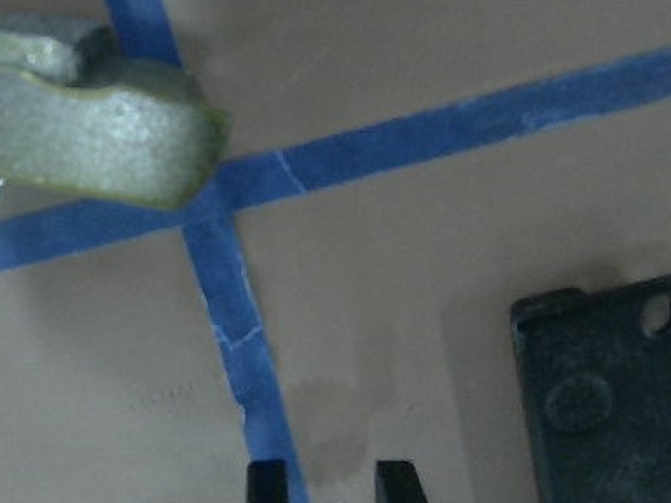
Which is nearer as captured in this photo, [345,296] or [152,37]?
[152,37]

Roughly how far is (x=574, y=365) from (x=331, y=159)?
0.210 ft

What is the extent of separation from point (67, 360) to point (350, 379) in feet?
0.19

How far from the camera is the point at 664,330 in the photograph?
16.9cm

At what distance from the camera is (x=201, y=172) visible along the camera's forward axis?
5.25 inches

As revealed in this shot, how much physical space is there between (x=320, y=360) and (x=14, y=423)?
0.216 feet

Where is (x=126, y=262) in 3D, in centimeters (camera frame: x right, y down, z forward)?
(-4.1, 0.2, 15.8)

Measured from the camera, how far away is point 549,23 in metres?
0.15

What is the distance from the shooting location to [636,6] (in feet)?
0.51

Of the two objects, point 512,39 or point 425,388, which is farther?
point 425,388

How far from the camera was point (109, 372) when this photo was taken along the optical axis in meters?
0.17

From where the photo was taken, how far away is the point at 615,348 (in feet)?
0.55

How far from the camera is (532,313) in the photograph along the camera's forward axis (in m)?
0.16

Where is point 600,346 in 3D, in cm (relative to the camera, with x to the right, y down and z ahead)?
(5.2, 1.9, 16.7)

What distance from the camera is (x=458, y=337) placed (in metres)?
0.17

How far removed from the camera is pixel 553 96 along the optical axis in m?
0.16

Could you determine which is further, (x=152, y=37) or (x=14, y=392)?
(x=14, y=392)

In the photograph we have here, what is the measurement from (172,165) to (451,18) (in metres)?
0.06

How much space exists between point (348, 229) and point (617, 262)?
0.06m

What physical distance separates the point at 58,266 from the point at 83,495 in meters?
0.05

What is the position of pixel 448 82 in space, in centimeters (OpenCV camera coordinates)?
(2.1, -3.2, 15.4)
